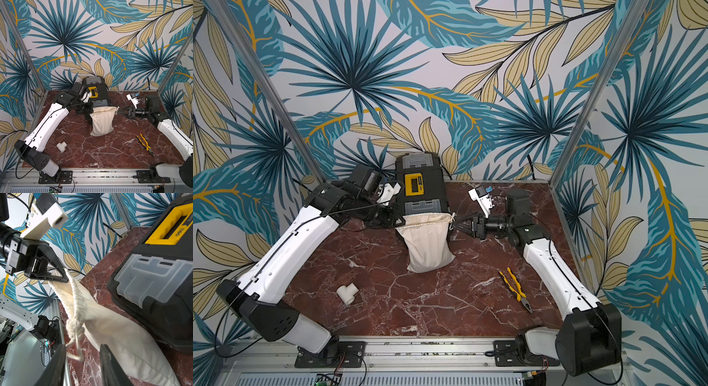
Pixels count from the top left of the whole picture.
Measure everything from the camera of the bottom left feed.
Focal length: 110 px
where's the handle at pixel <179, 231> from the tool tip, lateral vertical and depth 8.1 inches right, 3.3 inches up and 7.7 inches forward
